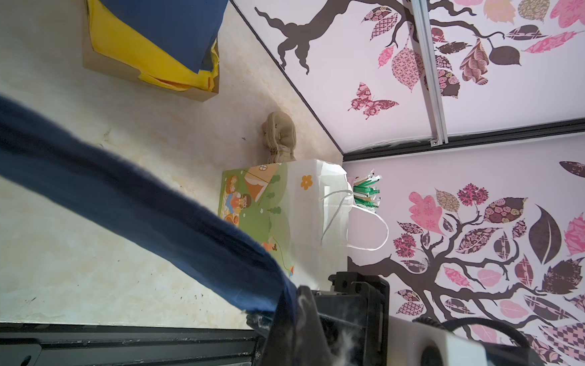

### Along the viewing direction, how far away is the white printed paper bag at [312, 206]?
368 millimetres

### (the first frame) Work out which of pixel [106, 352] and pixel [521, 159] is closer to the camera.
Pixel [106, 352]

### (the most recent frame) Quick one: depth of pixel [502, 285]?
669 millimetres

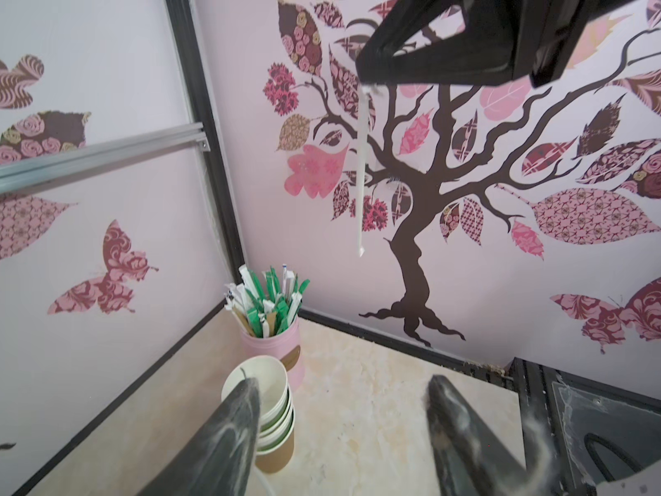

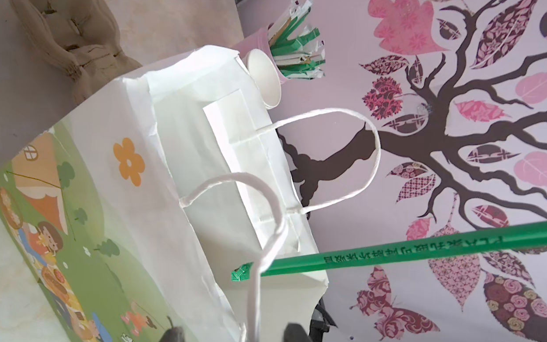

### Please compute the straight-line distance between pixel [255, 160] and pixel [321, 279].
120 millimetres

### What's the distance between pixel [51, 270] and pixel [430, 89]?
715 millimetres

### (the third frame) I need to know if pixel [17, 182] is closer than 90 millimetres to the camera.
No

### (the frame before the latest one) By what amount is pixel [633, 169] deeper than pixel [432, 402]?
274 millimetres

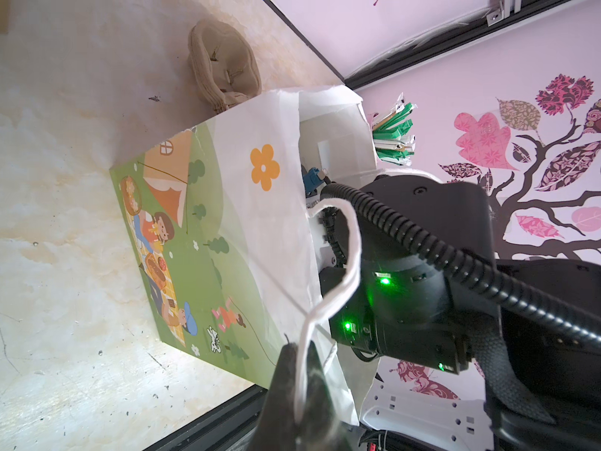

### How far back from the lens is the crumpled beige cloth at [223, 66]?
389 millimetres

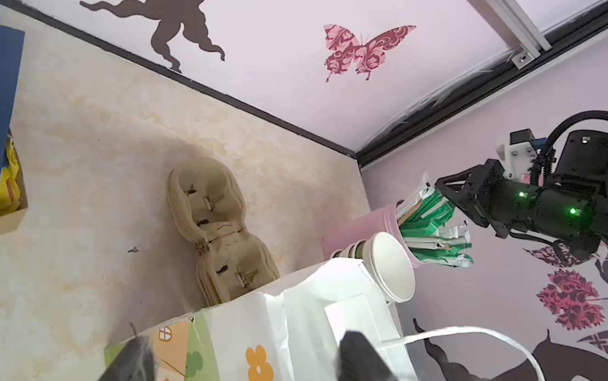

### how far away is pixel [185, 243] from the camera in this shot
503 millimetres

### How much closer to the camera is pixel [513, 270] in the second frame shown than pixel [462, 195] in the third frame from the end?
159 millimetres

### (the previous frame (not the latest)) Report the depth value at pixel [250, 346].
197 millimetres

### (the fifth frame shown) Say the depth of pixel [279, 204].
680 millimetres

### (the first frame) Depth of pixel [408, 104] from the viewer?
821 millimetres

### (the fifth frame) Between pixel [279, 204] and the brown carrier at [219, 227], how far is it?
212 millimetres

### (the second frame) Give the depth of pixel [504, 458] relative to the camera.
62 millimetres

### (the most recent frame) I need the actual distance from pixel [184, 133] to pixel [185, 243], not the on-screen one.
174 millimetres

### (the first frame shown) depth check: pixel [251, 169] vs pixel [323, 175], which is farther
Pixel [251, 169]

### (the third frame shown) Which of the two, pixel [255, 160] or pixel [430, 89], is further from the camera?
Pixel [430, 89]

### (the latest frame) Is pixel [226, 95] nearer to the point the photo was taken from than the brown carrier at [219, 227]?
No

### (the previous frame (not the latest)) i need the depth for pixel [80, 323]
263 millimetres

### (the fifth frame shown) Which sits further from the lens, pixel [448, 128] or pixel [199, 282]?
Pixel [448, 128]

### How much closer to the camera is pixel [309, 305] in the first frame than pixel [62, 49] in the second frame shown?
340 millimetres

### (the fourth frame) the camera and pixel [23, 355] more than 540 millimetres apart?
No

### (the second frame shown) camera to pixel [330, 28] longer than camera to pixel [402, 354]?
No

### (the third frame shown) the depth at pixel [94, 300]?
238 millimetres

